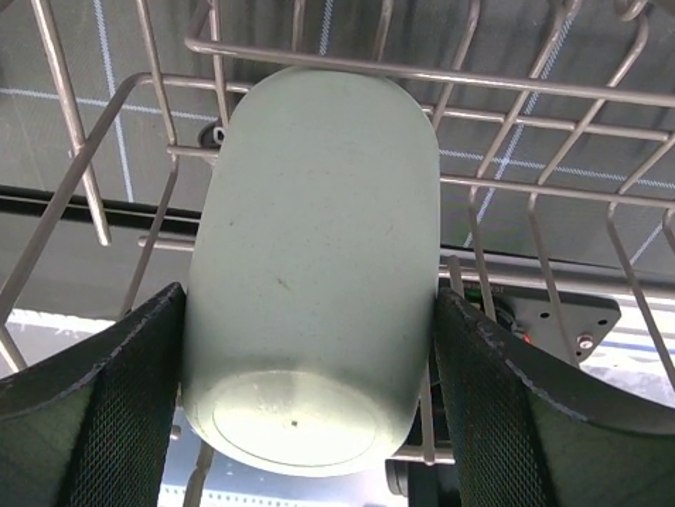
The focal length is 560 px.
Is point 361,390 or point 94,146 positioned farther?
point 94,146

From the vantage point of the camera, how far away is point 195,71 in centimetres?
26.6

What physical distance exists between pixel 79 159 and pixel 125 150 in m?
0.14

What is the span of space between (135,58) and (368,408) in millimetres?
220

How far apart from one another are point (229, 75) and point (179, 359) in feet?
0.58

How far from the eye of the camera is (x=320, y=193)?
0.13 m

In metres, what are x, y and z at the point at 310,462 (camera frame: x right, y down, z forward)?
(-0.007, 0.051, 0.137)

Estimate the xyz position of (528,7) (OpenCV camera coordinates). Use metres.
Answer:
(0.082, -0.106, 0.235)

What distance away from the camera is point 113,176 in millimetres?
321

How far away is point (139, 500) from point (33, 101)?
0.25 m

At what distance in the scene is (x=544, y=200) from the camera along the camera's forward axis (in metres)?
0.32

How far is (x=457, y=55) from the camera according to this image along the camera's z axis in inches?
7.63

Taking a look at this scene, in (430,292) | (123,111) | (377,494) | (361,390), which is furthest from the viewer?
(377,494)

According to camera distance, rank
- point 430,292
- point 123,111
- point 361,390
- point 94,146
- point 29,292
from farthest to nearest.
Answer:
point 29,292
point 123,111
point 94,146
point 430,292
point 361,390

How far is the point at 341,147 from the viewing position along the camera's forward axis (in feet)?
0.45

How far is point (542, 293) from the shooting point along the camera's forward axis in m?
0.37

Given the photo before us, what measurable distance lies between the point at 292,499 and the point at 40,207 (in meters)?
0.50

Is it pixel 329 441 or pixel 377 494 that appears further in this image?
pixel 377 494

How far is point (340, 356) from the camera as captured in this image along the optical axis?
113 millimetres

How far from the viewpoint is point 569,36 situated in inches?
9.57

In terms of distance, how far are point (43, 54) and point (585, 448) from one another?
28.9 centimetres

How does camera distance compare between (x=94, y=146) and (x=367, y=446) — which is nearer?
(x=367, y=446)

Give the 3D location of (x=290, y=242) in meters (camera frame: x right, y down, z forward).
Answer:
(-0.010, -0.002, 0.122)
